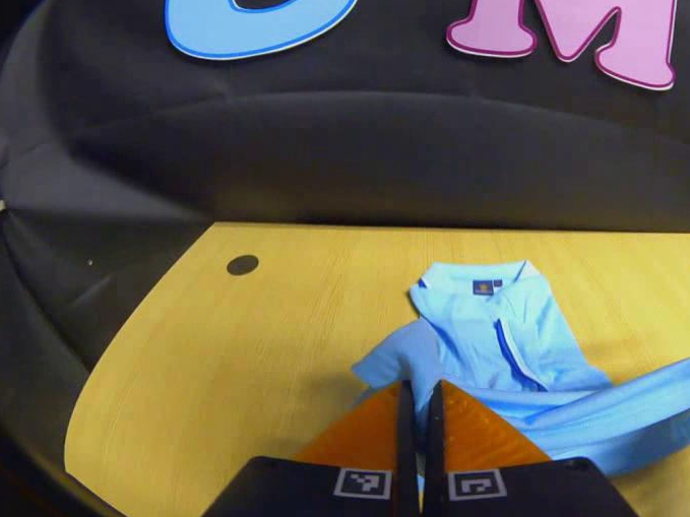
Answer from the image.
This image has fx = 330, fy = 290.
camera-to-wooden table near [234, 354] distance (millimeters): 359
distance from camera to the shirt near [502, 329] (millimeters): 326
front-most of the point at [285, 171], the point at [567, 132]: point at [567, 132]
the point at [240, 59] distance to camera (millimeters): 328
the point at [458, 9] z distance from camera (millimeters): 246
